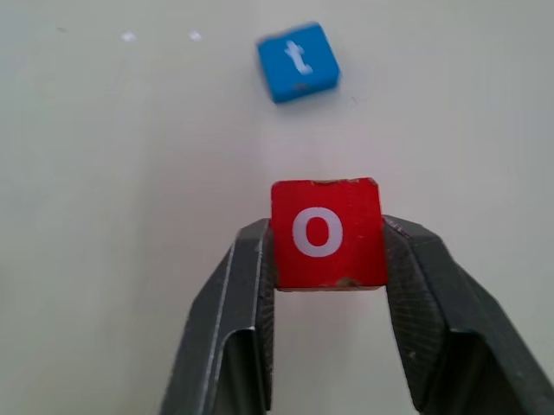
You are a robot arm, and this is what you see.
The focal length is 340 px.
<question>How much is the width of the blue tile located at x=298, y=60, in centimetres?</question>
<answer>3.2 cm.</answer>
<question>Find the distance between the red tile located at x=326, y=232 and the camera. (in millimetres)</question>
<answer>95 mm.</answer>
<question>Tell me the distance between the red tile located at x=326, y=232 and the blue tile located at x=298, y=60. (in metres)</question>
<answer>0.095 m.</answer>
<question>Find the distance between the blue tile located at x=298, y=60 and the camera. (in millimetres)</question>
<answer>154 mm.</answer>
